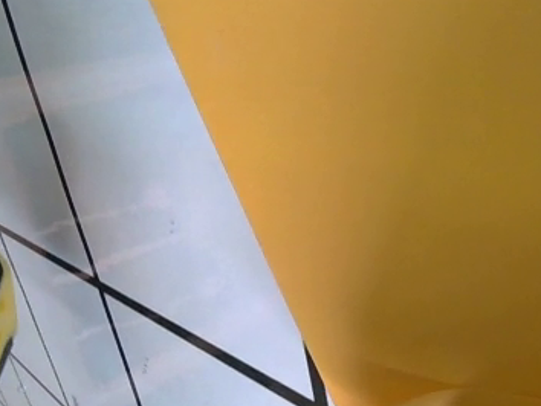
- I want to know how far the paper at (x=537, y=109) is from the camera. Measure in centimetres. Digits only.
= 5.8
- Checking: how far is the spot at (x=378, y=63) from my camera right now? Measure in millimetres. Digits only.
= 73
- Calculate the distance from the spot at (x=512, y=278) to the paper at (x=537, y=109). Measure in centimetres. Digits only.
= 2.0
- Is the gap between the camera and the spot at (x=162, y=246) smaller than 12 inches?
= yes
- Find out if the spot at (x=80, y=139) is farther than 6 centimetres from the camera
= yes
